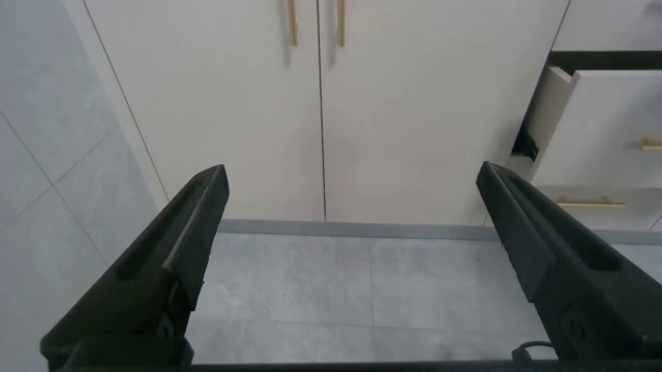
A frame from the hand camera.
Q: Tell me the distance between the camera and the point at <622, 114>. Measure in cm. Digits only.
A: 59.8
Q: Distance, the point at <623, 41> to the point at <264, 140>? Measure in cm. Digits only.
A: 71.4
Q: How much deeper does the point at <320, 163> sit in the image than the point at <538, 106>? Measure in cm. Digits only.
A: 13.4
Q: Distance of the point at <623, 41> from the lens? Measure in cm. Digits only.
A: 60.0
